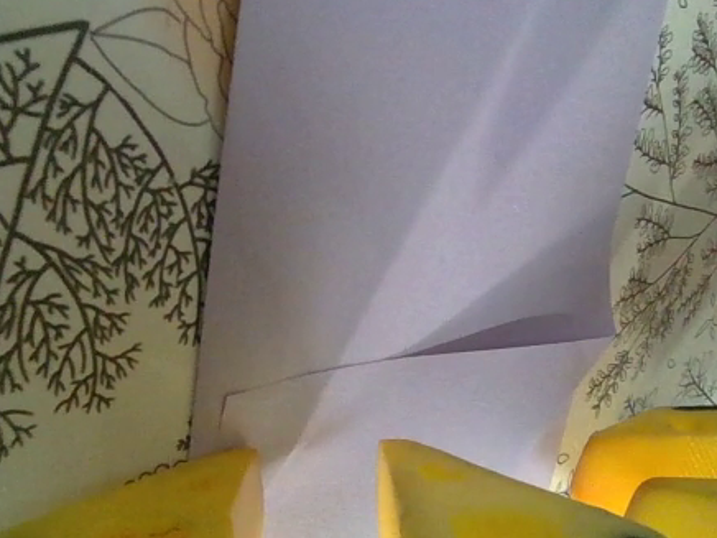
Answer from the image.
**Question:** Would you say the spot at pixel x=678, y=199 or the spot at pixel x=38, y=420 is farther from the camera?
**Answer:** spot at pixel x=678, y=199

**Question:** dist the spot at pixel x=275, y=329 to the spot at pixel x=43, y=527, in inches? Just the number.
**Answer:** 1.4

**Question:** Estimate how far the spot at pixel x=678, y=199 lies from the spot at pixel x=214, y=23 in the physical scene. (Unit: inches) Just the number.
**Answer:** 5.1

**Question:** Check whether the distance from the camera to the spot at pixel x=43, y=527 is below 1 inch.
**Answer:** Nope

**Question:** If I'm looking through this camera, how far away is the spot at pixel x=275, y=329, in inches? Just the number.
**Answer:** 3.5

**Question:** What's the depth to the spot at pixel x=214, y=23, in inches? Just the number.
**Answer:** 2.8

**Question:** Is the spot at pixel x=319, y=163 less than 1.6 inches away from where the picture was taken?
**Answer:** Nope

**Question:** I'd like the distance from the camera to the spot at pixel x=185, y=45. (Unit: inches) Just the number.
**Answer:** 2.7

